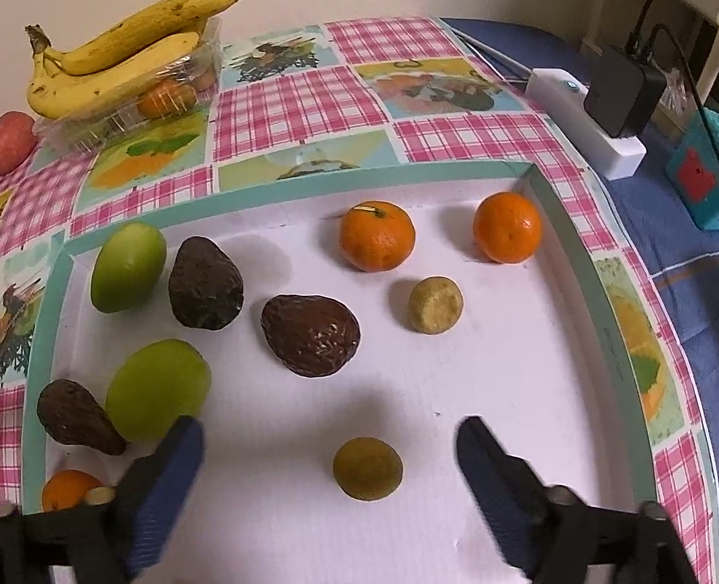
**Please report the distance between the lens and point column 617, row 149.
(A) 21.1cm (B) 9.9cm**
(A) 21.1cm

**Please report the distance between the lens and point column 160, row 289.
(A) 18.5cm (B) 12.5cm**
(A) 18.5cm

**Please report the distance between the lens and point column 358, row 230.
(A) 8.8cm (B) 31.8cm (C) 16.7cm**
(C) 16.7cm

